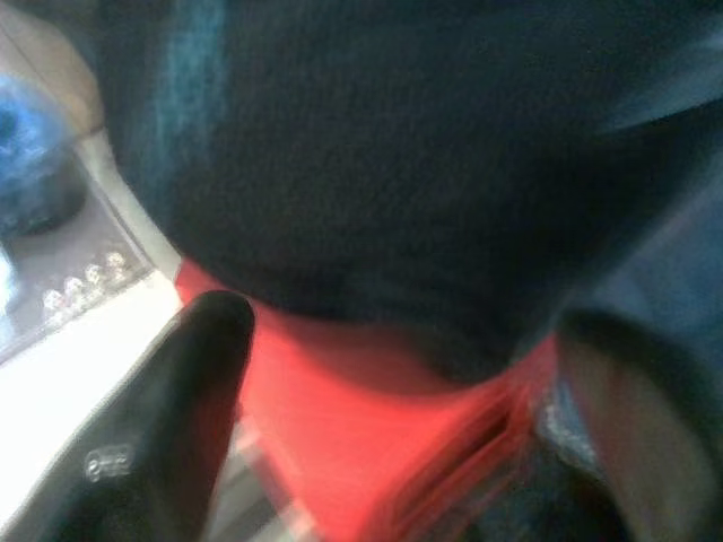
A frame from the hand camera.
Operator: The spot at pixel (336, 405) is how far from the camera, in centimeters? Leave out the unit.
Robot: 35
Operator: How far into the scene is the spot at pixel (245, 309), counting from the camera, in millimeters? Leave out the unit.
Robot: 98
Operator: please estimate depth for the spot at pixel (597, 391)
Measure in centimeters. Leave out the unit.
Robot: 9
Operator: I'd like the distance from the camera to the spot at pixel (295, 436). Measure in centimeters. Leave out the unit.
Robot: 35
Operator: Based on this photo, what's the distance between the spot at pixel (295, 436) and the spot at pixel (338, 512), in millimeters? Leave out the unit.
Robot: 62
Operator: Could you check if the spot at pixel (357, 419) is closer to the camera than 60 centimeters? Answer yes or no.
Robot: Yes
